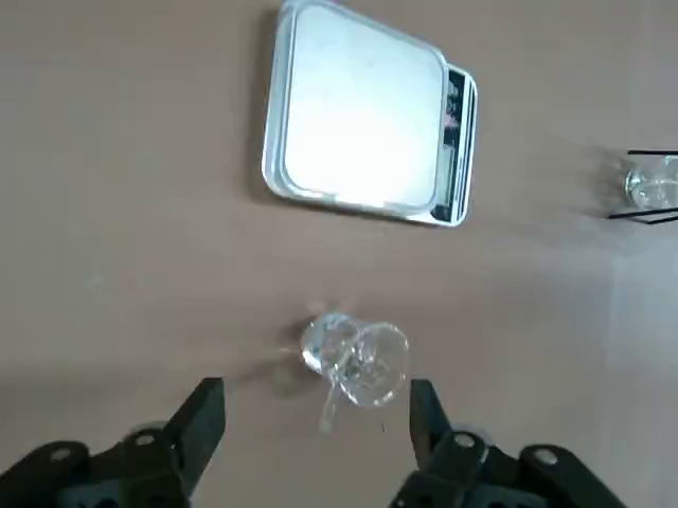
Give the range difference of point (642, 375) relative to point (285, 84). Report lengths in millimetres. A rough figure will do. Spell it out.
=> three hundred twenty-eight millimetres
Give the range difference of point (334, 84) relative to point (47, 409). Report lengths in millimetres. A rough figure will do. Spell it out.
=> forty-eight millimetres
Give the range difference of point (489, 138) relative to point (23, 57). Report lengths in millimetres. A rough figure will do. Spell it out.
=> one hundred ninety-two millimetres
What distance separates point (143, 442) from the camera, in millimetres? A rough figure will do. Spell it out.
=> one hundred millimetres
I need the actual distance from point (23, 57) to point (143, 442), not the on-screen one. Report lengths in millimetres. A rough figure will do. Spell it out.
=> two hundred fifty-four millimetres
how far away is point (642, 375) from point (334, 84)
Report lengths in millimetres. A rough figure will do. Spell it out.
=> six hundred thirty-one millimetres
